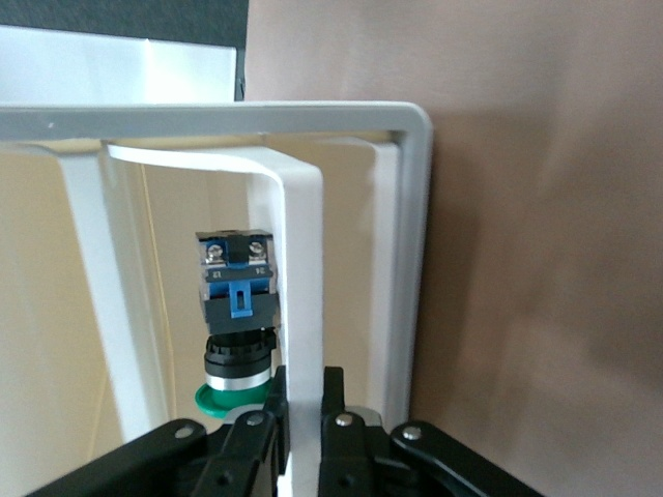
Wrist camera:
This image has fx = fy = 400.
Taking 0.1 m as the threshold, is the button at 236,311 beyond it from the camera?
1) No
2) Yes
2

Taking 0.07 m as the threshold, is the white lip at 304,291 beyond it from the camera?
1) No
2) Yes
2

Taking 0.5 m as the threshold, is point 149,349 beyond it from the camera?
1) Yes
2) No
2

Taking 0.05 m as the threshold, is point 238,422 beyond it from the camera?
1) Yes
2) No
1

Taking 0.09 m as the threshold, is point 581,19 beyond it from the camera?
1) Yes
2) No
1

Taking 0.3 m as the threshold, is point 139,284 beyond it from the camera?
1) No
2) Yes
1

